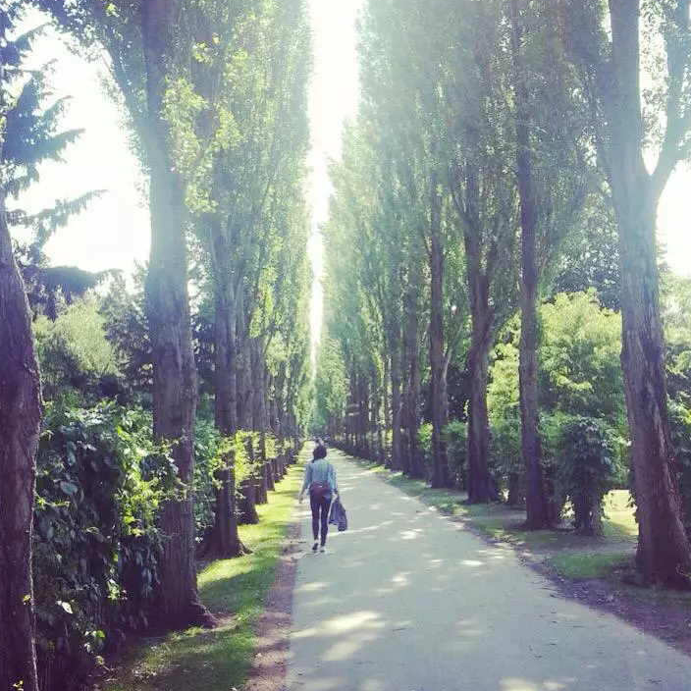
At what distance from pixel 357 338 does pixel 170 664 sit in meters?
39.3

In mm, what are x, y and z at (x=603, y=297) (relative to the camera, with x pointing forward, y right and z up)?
(44309, 14413, 2663)

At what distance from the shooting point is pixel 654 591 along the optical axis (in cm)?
1004

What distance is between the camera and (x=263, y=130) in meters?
18.2

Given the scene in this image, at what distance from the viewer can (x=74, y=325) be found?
37202 mm

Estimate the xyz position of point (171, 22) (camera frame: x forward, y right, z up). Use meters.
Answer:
(9.59, -2.10, 3.90)

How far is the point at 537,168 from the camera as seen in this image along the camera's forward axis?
54.2ft

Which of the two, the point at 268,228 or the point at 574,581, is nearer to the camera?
the point at 574,581

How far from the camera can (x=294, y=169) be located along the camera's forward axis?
72.1 ft

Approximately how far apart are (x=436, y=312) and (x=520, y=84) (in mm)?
13060

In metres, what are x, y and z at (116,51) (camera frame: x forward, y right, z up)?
(10.61, -3.06, 3.92)

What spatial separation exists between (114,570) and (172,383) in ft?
9.70

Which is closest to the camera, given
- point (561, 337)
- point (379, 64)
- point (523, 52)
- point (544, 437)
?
point (523, 52)

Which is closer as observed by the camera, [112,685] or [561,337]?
[112,685]

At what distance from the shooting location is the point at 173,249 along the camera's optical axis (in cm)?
918

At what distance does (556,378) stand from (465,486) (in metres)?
8.87

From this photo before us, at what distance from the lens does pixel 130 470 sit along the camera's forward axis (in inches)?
274

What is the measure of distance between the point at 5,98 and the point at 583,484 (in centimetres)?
1339

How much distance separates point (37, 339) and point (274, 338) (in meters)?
9.84

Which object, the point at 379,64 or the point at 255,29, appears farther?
the point at 379,64

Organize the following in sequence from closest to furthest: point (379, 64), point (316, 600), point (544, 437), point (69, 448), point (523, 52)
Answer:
point (69, 448)
point (316, 600)
point (523, 52)
point (544, 437)
point (379, 64)

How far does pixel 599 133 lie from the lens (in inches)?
466

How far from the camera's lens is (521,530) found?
16.9 m
